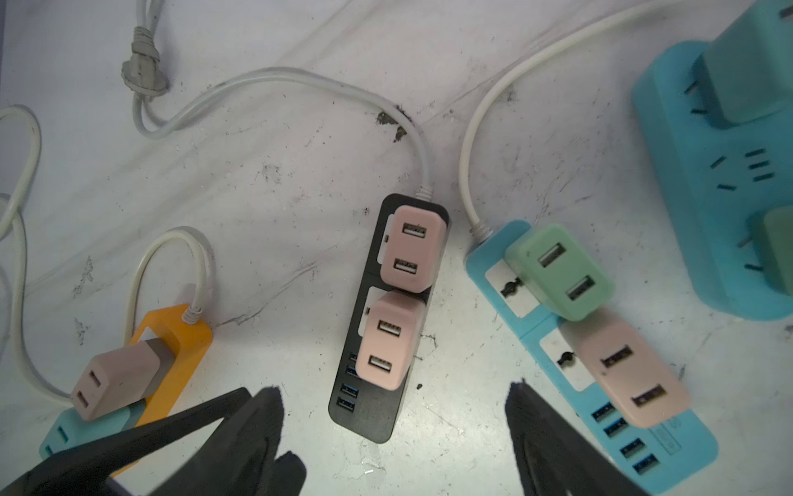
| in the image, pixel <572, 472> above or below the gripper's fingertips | below |
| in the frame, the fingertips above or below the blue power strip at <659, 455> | above |
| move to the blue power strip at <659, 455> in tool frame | 150 mm to the right, 82 mm down and 25 mm forward |
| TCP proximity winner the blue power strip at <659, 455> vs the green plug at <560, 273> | green plug |
